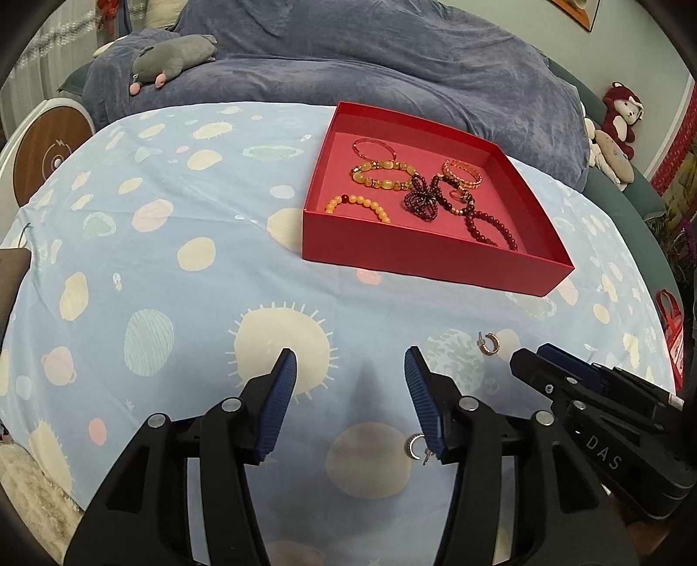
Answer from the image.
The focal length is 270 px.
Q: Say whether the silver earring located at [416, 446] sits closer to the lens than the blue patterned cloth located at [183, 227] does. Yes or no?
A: yes
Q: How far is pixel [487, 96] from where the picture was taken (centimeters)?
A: 87.2 centimeters
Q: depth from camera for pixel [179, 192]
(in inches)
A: 8.7 inches
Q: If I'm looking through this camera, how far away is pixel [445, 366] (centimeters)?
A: 16.8 centimeters
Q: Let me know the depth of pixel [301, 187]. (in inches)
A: 9.8 inches
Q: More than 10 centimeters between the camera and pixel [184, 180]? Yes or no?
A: yes
